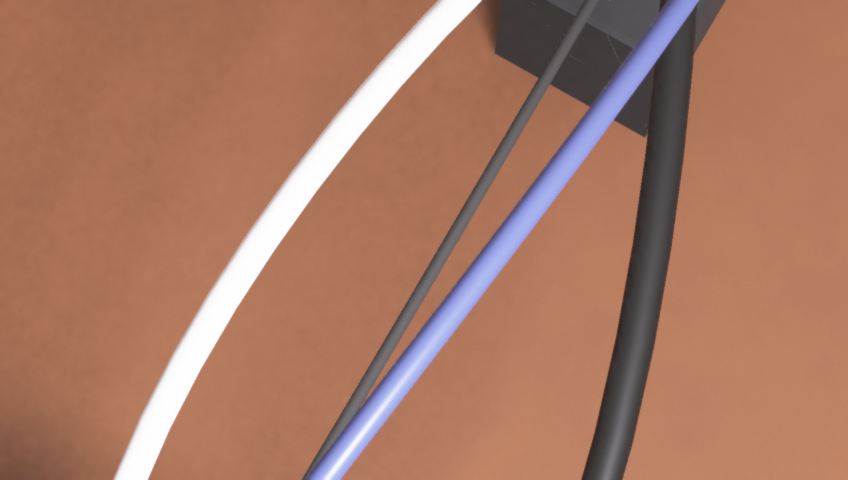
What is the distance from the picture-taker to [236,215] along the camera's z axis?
847mm

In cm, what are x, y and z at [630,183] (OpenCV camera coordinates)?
(7.7, -2.1, 85.4)

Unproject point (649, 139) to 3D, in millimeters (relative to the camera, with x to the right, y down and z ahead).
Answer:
(64, -28, 645)

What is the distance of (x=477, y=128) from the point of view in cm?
85.8

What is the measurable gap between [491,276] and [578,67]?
32.0 centimetres

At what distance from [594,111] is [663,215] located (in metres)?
0.104

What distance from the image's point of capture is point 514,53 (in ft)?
2.796

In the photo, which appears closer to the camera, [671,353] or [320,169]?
[320,169]

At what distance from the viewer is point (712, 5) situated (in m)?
0.807

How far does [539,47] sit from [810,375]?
156 millimetres

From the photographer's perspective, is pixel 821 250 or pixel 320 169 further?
pixel 821 250

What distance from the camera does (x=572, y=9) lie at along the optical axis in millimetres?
785

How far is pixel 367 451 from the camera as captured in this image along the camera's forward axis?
82.6 cm

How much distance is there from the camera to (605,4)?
0.785 meters

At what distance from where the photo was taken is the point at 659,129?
2.112 feet

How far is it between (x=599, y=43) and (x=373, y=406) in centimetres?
31.3

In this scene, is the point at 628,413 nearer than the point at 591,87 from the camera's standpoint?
Yes

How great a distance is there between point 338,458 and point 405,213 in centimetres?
34.3

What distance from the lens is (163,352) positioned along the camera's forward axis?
0.833m

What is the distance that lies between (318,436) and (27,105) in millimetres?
167

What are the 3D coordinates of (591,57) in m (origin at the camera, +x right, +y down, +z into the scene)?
(0.060, -0.065, 0.813)
